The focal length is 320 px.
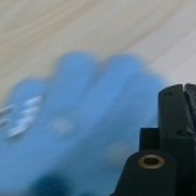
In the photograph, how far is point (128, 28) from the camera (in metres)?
0.175

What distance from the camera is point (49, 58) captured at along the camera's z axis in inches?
6.82

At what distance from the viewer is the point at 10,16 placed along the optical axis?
0.616ft

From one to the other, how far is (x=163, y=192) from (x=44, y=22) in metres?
0.142

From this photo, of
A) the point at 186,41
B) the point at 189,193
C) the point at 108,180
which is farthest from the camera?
the point at 186,41

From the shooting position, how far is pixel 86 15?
182 millimetres

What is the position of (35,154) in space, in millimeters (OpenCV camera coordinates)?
(-28, 26, 152)

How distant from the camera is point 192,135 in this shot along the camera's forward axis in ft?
0.256

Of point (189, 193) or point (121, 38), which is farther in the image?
point (121, 38)

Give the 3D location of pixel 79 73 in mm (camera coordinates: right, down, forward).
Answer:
(-9, -13, 167)

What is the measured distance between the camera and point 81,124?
0.156 meters

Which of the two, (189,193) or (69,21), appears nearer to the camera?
(189,193)

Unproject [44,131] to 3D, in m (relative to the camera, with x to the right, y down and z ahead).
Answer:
(-0.025, 0.016, 0.157)

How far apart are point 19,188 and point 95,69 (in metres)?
0.067

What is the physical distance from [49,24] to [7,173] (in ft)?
0.271

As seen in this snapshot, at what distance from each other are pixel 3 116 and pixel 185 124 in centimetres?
10.5

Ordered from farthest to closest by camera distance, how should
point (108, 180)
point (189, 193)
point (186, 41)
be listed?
point (186, 41) > point (108, 180) > point (189, 193)

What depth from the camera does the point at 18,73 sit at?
17.2 centimetres

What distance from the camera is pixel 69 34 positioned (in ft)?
0.585

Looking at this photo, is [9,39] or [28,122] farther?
[9,39]

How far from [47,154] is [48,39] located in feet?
0.208

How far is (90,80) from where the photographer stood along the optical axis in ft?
0.541

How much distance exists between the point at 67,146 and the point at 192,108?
0.076m
